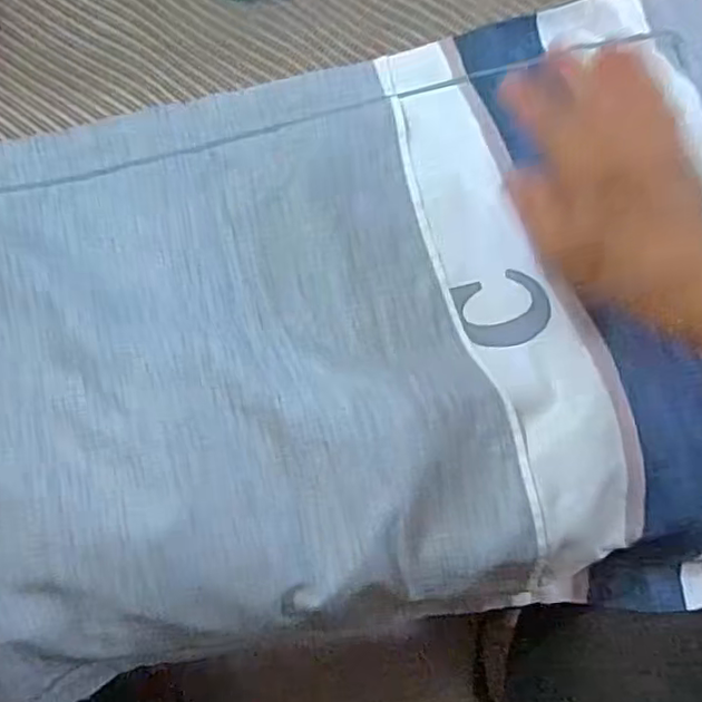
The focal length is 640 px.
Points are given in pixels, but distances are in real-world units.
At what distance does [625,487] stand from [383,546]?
14.3 cm

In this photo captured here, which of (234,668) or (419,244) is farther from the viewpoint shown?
(234,668)

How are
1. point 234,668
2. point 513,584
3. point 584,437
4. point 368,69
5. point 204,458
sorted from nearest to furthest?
point 204,458
point 584,437
point 513,584
point 368,69
point 234,668

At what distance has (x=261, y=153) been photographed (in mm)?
453

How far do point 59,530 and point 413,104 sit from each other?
368mm

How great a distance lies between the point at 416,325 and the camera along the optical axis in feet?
1.389

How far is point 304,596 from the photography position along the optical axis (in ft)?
1.148

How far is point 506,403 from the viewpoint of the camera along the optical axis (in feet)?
1.288

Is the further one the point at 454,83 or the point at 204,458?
the point at 454,83

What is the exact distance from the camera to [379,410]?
0.369m

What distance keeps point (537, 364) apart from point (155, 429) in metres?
0.235

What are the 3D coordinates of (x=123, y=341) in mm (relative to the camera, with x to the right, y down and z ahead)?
(-134, -4, 359)

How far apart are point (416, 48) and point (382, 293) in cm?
19.1

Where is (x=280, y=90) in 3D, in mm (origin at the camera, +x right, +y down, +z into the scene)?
(-55, -178, 476)

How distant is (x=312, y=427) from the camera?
0.359m

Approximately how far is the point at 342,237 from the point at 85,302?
172 millimetres

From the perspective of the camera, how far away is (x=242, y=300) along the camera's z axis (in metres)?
0.419

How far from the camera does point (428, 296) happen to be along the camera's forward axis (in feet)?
1.423

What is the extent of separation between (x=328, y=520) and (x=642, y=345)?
21.0 centimetres

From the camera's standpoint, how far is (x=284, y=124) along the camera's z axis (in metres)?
0.464

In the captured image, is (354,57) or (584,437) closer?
(584,437)

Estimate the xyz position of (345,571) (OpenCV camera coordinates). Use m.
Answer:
(-0.004, 0.128, 0.352)

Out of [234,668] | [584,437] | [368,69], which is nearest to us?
[584,437]
